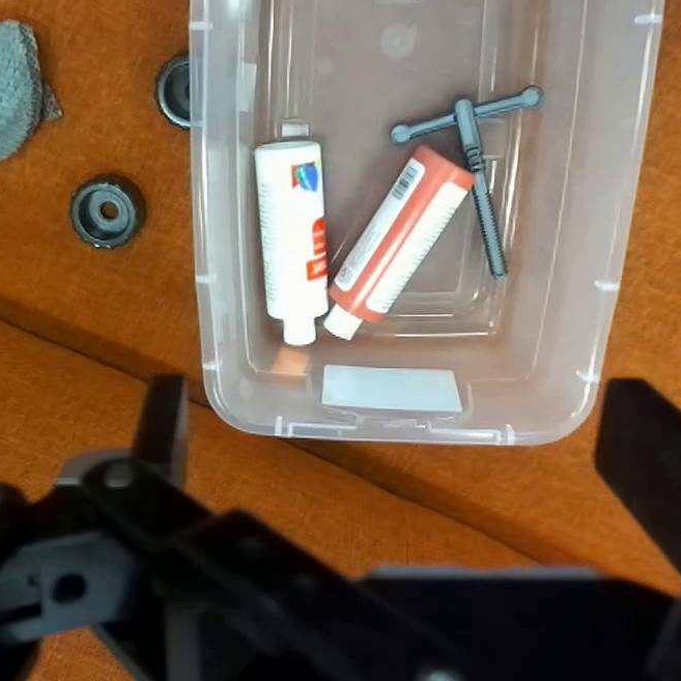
**Question:** Which side edge of the image is the white bottle at 290,179 not nearer to than the grey T-handled screw at 470,138, left or right?
[A] right
[B] left
**Answer:** A

**Question:** If the arms must not cross, with one working from the image's left and the other from its right, which object goes to the right arm, the grey T-handled screw at 470,138 or the white bottle at 290,179?
[A] the grey T-handled screw
[B] the white bottle
**Answer:** A

